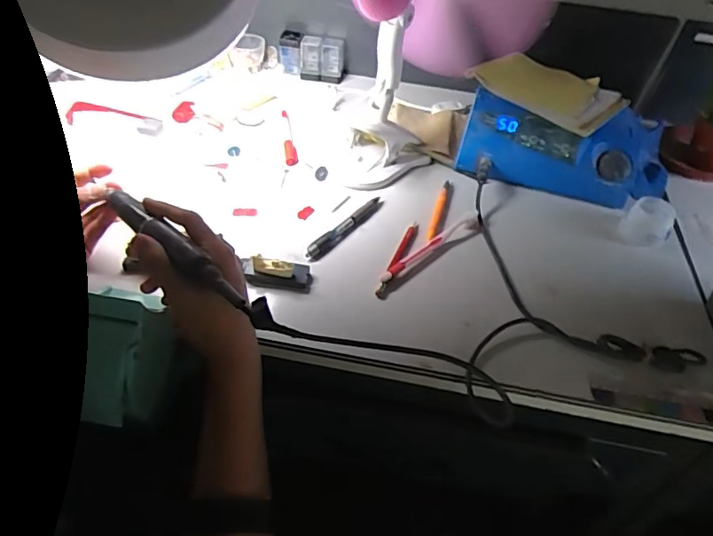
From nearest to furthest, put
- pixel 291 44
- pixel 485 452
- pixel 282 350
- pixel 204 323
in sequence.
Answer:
pixel 204 323 → pixel 282 350 → pixel 485 452 → pixel 291 44

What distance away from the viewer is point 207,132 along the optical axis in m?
0.759

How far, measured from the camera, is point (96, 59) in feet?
1.506

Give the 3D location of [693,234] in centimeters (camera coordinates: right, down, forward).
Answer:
(41.9, -4.1, 66.1)

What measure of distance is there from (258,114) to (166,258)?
1.340 feet

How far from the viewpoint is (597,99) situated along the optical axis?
711 millimetres

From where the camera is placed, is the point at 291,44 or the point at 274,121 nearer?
the point at 274,121

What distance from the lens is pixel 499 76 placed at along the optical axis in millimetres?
740

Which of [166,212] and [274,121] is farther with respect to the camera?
[274,121]

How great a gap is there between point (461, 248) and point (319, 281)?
172mm

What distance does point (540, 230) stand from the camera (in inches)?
25.52

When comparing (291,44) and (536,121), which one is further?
(291,44)

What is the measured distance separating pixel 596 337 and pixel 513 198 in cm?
23.6

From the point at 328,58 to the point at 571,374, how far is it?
656 mm

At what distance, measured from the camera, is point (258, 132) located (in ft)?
2.505

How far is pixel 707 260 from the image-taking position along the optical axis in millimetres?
646

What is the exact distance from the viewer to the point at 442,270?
0.584 meters

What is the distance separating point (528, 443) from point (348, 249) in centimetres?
28.1

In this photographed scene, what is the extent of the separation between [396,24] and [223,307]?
0.367 meters

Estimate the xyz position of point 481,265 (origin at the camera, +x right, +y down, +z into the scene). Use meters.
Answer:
(0.140, -0.002, 0.592)

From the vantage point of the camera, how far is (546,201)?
688mm

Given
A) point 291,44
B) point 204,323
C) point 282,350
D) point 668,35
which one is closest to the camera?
point 204,323

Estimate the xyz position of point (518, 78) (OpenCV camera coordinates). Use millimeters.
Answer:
(225, -263, 741)
